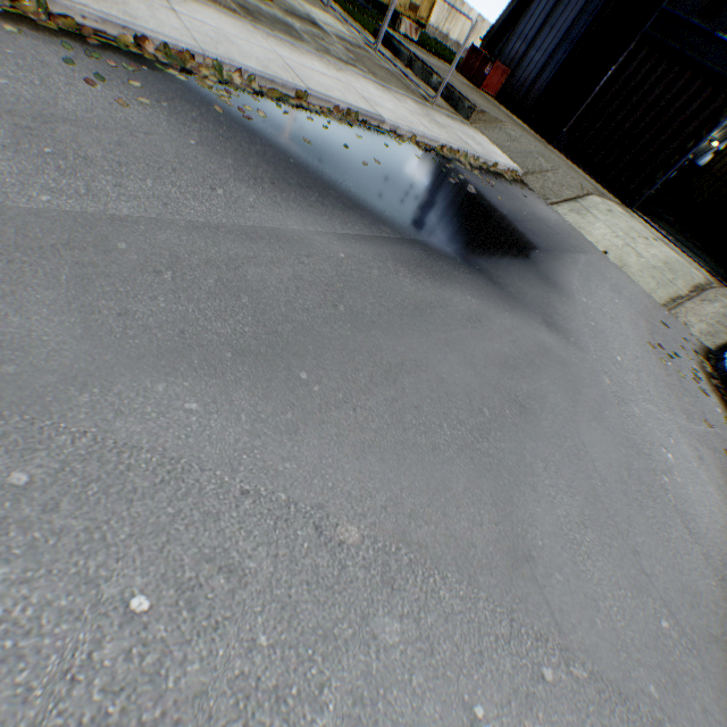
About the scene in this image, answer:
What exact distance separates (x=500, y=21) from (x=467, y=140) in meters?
12.0

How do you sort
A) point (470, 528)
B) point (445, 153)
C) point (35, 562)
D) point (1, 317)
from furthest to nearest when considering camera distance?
point (445, 153), point (470, 528), point (1, 317), point (35, 562)

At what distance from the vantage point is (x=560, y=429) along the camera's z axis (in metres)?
3.88

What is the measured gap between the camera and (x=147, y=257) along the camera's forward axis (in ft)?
9.09

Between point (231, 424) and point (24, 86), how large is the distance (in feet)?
12.8

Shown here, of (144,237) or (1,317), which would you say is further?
(144,237)

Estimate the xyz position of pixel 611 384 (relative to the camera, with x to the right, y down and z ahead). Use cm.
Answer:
(354, 30, 518)

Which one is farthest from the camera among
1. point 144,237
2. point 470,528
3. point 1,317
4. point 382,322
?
point 382,322

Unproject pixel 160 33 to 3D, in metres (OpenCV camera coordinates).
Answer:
(-2.85, -4.63, 5.10)

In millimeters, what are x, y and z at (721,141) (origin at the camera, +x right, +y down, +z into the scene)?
(40023, -24800, 40594)

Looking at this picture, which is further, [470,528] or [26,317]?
[470,528]

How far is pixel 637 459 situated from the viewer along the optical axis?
4.22 m

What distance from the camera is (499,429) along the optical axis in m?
3.41

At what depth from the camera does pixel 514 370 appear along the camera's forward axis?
13.8 feet

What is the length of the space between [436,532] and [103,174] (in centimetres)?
393

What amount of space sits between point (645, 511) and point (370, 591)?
3.25m

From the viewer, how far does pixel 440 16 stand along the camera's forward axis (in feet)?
116

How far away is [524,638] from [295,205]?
4.48 metres

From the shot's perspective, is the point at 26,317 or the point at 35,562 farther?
the point at 26,317

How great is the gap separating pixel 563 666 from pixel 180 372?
9.94 ft

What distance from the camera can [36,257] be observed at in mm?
2355

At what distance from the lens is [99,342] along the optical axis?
7.20 feet

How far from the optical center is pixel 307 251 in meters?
3.79
